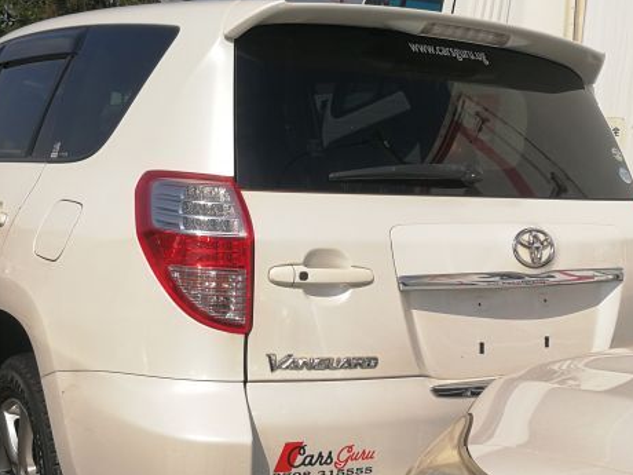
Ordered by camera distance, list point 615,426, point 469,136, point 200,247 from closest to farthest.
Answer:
point 615,426, point 200,247, point 469,136

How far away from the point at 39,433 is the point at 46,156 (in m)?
0.83

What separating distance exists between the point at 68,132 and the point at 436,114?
1.06m

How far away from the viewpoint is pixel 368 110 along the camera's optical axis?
7.60 ft

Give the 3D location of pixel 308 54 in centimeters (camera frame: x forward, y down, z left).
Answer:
(228, -45, 2)

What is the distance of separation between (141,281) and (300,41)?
727mm

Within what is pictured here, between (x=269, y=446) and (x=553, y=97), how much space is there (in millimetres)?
1389

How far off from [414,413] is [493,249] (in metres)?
0.45

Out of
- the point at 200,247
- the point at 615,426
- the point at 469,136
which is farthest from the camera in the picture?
the point at 469,136

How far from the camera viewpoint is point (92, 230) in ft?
7.22

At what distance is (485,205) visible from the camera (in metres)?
2.33

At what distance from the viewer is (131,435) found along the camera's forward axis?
6.55 ft

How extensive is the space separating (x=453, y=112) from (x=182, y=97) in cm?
74

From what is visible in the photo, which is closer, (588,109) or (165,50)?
(165,50)

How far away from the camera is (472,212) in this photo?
230 centimetres

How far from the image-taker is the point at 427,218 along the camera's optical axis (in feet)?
7.27

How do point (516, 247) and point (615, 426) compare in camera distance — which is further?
point (516, 247)

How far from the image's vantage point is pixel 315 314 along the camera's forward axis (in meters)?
2.04

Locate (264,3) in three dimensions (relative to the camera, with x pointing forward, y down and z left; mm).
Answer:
(2213, -563, 125)

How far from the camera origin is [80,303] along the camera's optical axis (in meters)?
2.18

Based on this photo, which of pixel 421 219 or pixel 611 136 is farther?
pixel 611 136

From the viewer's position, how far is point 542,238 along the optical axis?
2316 mm

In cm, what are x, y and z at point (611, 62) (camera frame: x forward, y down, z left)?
(419, -79, -134)
